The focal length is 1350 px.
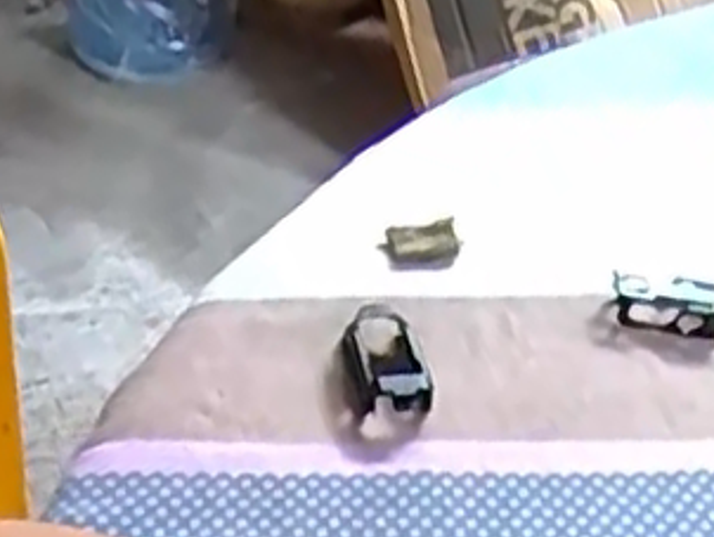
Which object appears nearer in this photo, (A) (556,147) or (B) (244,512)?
(B) (244,512)

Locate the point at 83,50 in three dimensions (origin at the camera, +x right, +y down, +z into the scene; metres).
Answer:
(-0.491, -0.390, 2.428)

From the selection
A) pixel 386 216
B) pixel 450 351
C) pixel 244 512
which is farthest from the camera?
pixel 386 216

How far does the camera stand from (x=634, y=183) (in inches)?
21.41

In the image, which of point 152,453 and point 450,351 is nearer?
point 152,453

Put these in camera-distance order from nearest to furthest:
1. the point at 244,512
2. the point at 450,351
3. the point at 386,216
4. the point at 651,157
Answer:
the point at 244,512 → the point at 450,351 → the point at 386,216 → the point at 651,157

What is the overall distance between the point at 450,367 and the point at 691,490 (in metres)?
0.086

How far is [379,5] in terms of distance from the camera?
2481 mm

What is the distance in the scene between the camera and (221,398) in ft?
1.416

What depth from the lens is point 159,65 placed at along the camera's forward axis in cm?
237.0

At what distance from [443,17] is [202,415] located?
6.449 feet

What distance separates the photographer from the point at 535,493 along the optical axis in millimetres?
415

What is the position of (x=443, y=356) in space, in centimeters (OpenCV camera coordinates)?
(2.9, 3.0, 45.7)

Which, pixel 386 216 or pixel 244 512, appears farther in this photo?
pixel 386 216

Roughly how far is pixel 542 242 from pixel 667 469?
0.109 metres

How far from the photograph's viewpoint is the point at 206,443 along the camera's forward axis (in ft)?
1.371

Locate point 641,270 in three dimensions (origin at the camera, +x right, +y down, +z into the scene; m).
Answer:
(0.101, 0.001, 0.492)

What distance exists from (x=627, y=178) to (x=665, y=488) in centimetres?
16.2

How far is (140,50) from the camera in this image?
2.339 m

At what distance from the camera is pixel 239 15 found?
100.21 inches

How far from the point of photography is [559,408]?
44.3 centimetres

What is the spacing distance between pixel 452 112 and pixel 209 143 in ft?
5.815
